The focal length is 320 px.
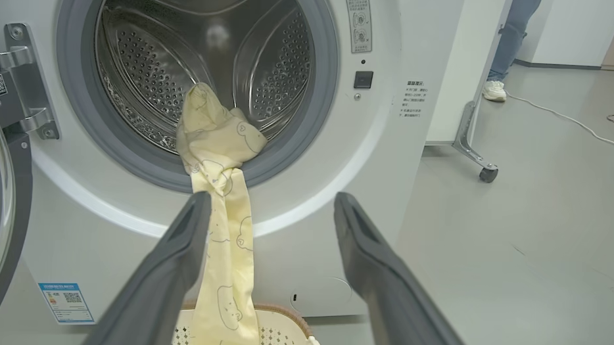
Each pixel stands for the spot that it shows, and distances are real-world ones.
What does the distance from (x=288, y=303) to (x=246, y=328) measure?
4.41 inches

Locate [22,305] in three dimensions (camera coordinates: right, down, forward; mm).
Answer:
(-557, 265, 575)

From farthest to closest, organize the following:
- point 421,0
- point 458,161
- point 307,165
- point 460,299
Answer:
point 458,161 > point 460,299 > point 307,165 > point 421,0

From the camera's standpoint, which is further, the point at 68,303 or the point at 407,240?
the point at 407,240

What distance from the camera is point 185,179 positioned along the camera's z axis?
0.447 metres

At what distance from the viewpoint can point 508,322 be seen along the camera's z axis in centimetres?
70.1

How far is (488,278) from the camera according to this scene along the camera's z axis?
797mm

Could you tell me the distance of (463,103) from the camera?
1.281 metres

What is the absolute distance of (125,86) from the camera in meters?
0.452

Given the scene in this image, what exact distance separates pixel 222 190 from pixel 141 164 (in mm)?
117

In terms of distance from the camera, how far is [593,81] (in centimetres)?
252.5

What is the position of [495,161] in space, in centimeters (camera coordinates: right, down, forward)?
(70.3, -4.3, 127.5)

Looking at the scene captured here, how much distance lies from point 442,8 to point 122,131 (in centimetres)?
42.5

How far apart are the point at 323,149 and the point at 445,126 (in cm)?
101.5

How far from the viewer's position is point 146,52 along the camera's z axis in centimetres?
45.3

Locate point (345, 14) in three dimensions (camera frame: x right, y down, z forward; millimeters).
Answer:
(44, -179, 361)

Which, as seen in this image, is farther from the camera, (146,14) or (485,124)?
(485,124)

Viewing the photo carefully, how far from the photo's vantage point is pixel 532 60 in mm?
2808

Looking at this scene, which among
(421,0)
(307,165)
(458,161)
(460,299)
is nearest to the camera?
(421,0)

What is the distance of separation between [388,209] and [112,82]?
451 millimetres

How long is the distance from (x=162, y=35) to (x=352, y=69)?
290 mm

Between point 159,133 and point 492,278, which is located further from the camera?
point 492,278

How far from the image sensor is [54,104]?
349 mm
